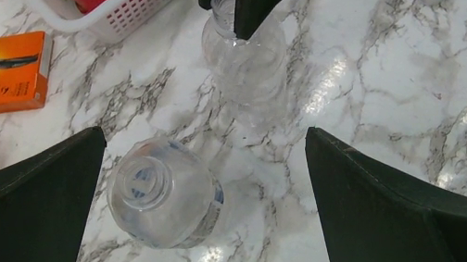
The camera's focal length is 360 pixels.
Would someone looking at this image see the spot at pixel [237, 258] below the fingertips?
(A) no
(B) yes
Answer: B
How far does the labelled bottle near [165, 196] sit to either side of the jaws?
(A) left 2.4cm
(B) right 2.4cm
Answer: A
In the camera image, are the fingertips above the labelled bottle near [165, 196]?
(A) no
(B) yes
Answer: B
